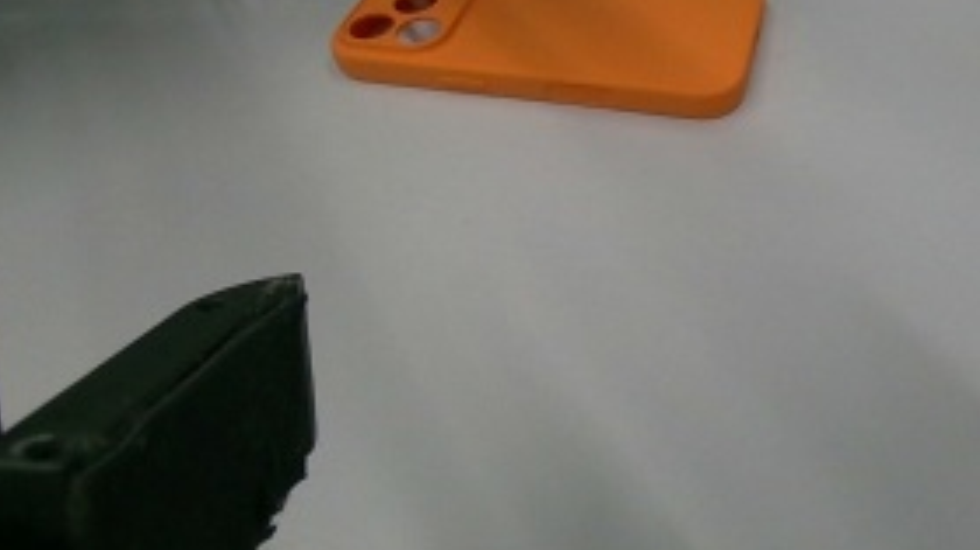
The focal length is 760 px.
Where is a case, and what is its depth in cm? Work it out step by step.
Pixel: (554, 33)
Opposite edges: (350, 12), (754, 48)
Apparent size = √((754 − 350)² + (48 − 12)²) = 406 px
True size ≈ 15.0 cm
Depth = focal length × true size ÷ apparent size = 760 × 15.0 ÷ 406 = 28.1 cm
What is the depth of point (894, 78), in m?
0.257
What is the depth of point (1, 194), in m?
0.259
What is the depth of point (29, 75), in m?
0.304
